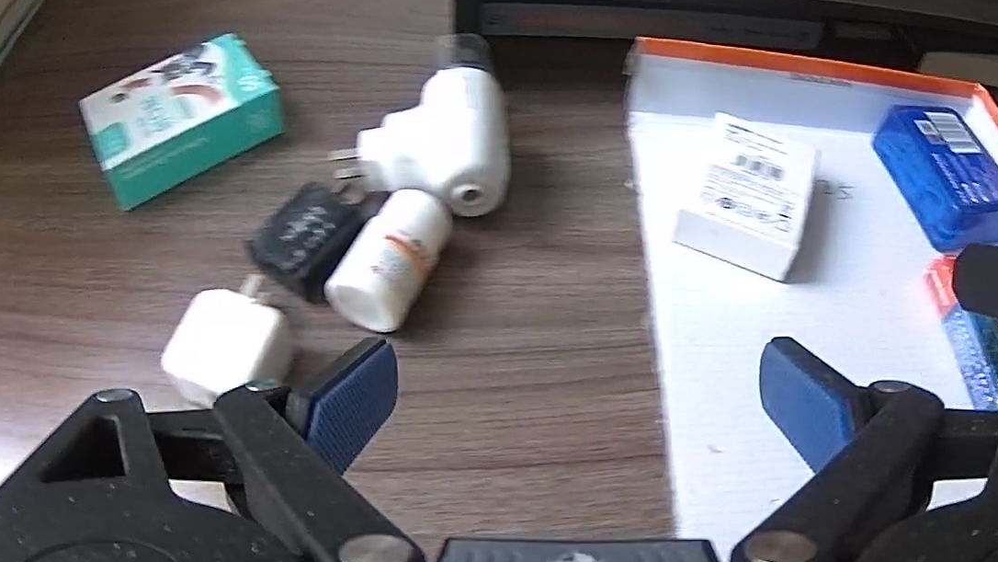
What is the longest measurement of the white pill bottle at [377, 283] (meters)?
Answer:
0.064
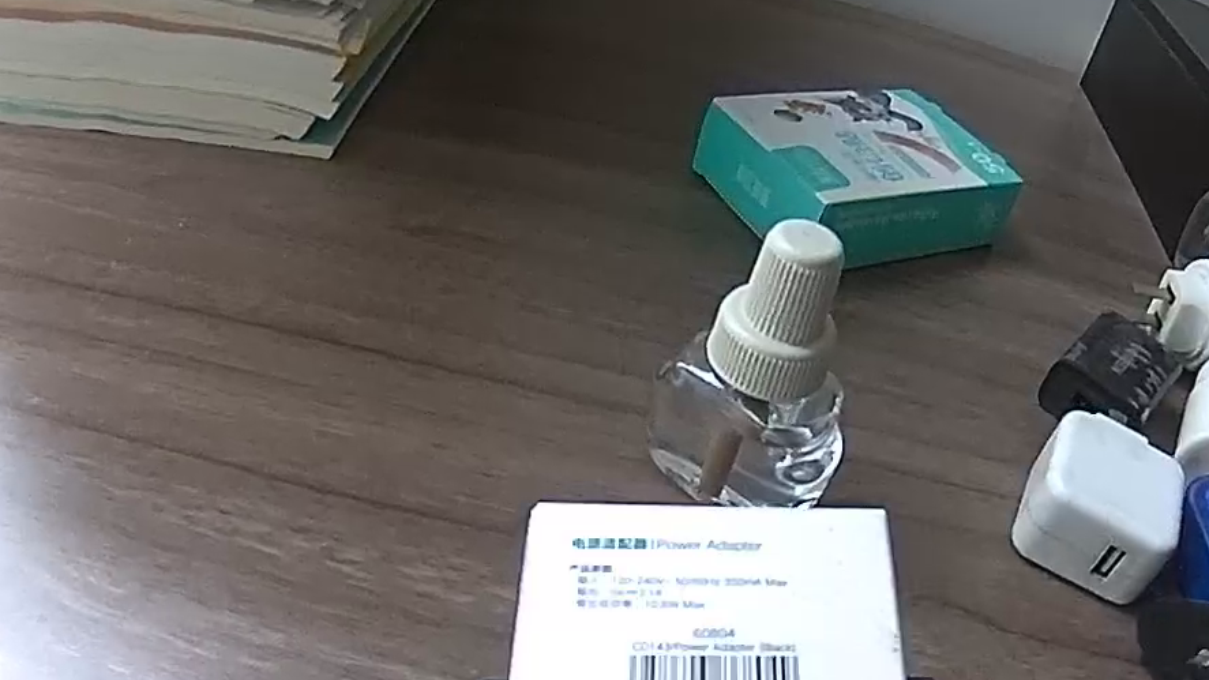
What is the longest measurement of the ribbed white cap at [770, 344] (meters)?
Answer:
0.040
